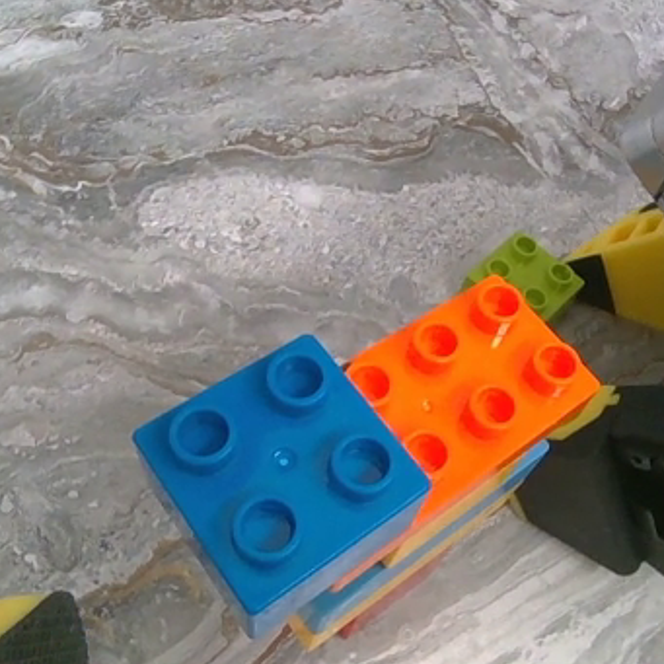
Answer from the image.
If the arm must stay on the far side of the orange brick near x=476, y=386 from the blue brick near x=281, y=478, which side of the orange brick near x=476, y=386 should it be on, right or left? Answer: Right
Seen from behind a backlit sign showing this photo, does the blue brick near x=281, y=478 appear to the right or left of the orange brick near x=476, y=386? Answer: Right
